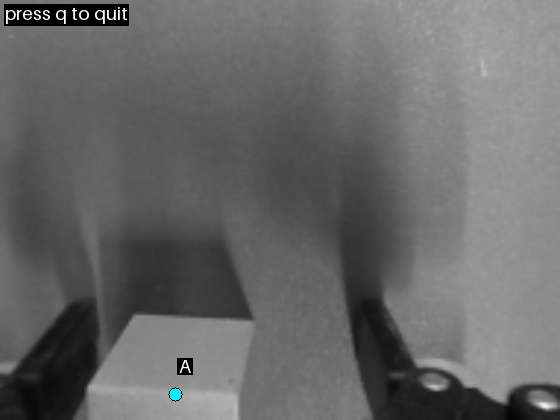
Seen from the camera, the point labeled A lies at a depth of 11.9 centimeters.
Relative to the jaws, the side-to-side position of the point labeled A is 0.8 centimeters to the left.
